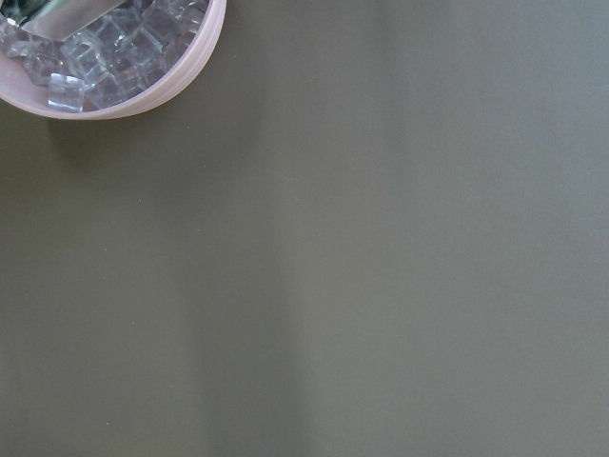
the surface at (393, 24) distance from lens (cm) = 34.7
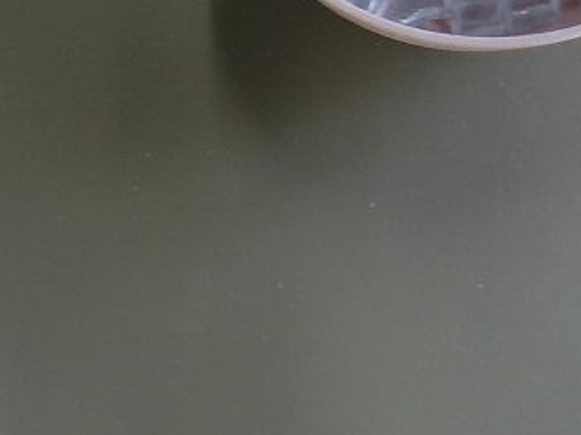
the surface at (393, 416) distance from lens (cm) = 35.7
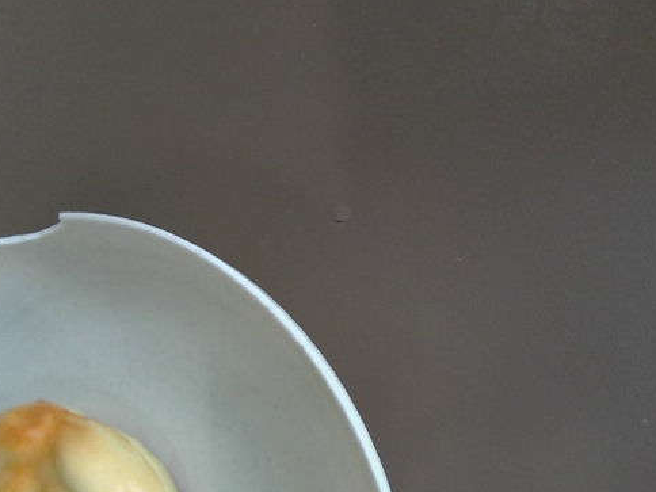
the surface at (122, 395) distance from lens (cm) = 20.5
